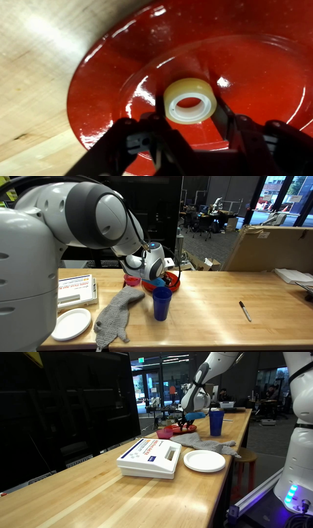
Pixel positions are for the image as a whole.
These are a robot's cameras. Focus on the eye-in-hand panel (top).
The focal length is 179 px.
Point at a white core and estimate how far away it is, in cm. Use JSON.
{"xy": [176, 112], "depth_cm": 15.9}
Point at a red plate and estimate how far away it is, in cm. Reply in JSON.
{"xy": [95, 90], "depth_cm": 14.9}
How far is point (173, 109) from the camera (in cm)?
15.6
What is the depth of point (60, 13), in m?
0.117
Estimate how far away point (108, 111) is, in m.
0.168
